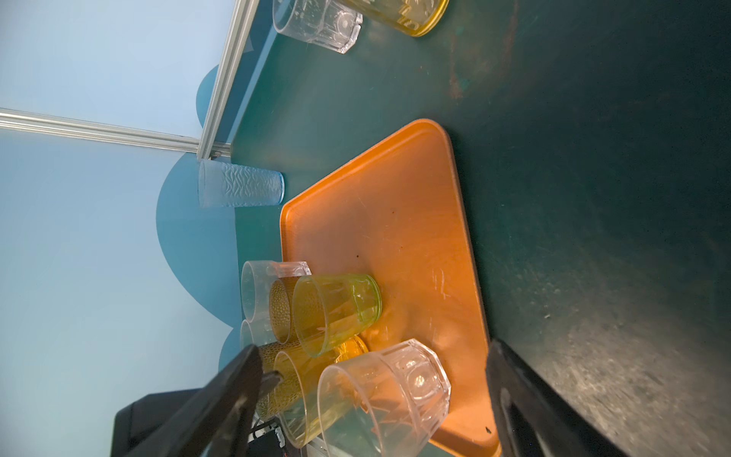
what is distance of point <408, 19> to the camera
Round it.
24 cm

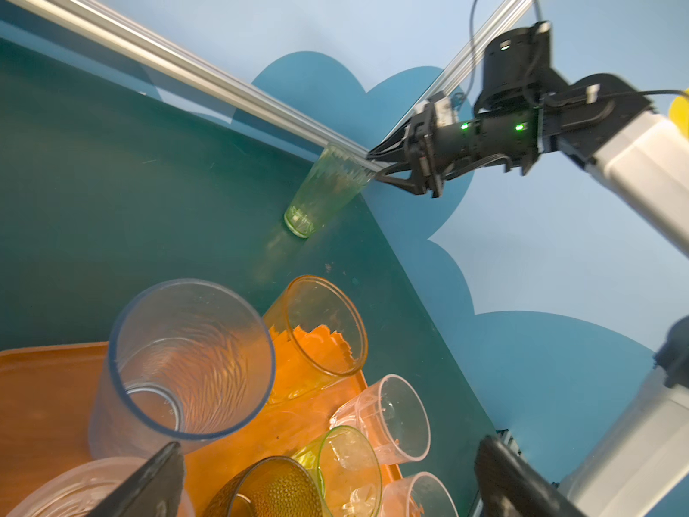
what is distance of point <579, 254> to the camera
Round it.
61 cm

